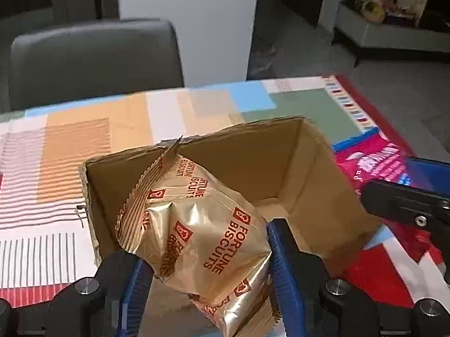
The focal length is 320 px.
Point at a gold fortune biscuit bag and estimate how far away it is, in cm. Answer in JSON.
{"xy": [202, 239], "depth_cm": 9.9}
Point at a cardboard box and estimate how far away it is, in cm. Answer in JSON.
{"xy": [281, 163], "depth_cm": 37.5}
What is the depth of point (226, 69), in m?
1.55
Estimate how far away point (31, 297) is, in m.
0.31
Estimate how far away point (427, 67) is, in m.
2.43
